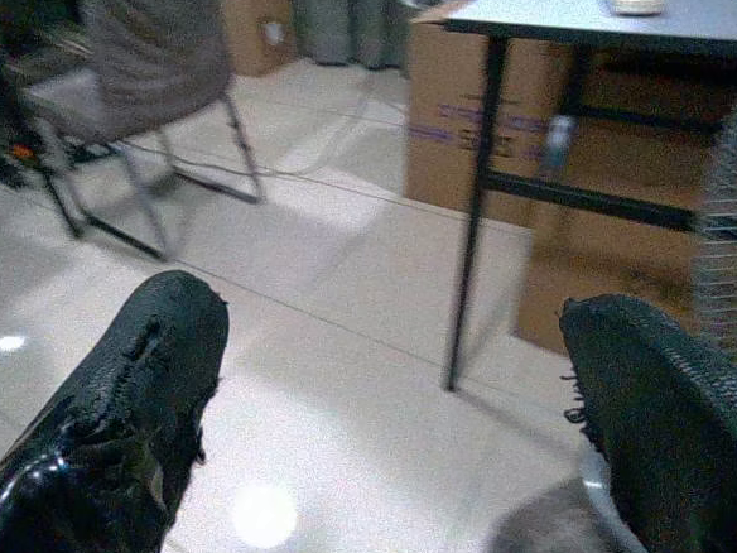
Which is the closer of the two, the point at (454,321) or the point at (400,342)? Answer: point at (454,321)
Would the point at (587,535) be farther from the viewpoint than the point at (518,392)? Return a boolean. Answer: false
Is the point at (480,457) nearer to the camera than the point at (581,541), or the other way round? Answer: point at (581,541)
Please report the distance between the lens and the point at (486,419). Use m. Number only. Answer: 0.966
